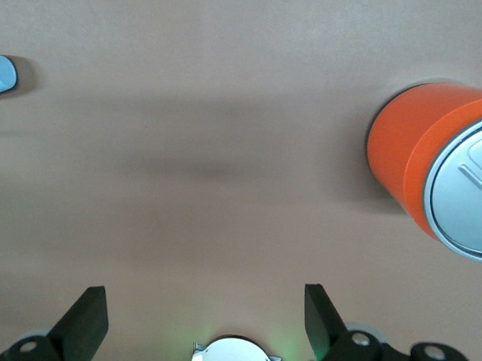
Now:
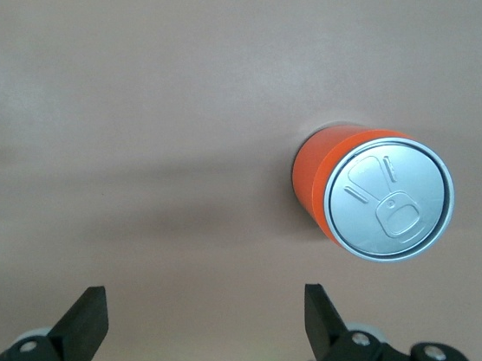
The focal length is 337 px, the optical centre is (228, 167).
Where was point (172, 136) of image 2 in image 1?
[232, 70]
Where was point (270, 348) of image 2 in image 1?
[302, 314]
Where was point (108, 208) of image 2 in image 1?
[150, 144]
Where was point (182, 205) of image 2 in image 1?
[233, 152]
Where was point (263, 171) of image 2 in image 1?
[333, 127]
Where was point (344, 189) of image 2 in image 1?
[458, 167]
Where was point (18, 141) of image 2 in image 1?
[57, 54]
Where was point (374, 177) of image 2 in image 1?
out of view
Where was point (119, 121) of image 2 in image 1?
[173, 44]
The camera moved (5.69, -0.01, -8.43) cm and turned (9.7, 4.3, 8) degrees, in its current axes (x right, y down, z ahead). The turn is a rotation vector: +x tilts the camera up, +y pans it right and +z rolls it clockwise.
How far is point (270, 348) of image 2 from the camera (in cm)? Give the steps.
Match in image 1: (302, 314)
Lens distortion: small
Without the rotation = (302, 314) rotated by (-9.7, -4.3, -8) degrees = (307, 373)
Parallax in x = 307 - 270 = 37 px
Pixels from centre = 307 - 228 = 79 px
Depth = (focal length · move right - pixels from centre · move ahead) / parallax = (337 · 5.69 - 79 · (-8.43)) / 37 = (1917.53 - (-665.97)) / 37 = 2583.5 / 37 = 69.8 cm
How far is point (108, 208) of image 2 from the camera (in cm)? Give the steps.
Match in image 1: (150, 144)
Lens distortion: small
Without the rotation = (150, 144) rotated by (-9.7, -4.3, -8) degrees = (124, 214)
Parallax in x = 124 - 108 = 16 px
Pixels from centre = 124 - 228 = -104 px
Depth = (focal length · move right - pixels from centre · move ahead) / parallax = (337 · 5.69 - (-104) · (-8.43)) / 16 = (1917.53 - 876.72) / 16 = 1040.81 / 16 = 65.1 cm
